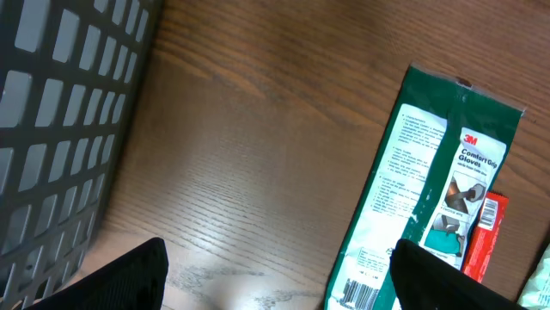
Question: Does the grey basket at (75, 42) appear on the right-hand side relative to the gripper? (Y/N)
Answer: N

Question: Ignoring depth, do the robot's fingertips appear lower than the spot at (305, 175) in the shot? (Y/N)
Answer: Y

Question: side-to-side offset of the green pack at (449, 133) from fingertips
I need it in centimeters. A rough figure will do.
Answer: Right by 18 centimeters

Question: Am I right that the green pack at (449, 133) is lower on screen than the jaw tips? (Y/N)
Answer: N

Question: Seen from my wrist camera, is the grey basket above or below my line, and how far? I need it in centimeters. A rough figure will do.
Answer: Up by 6 centimeters

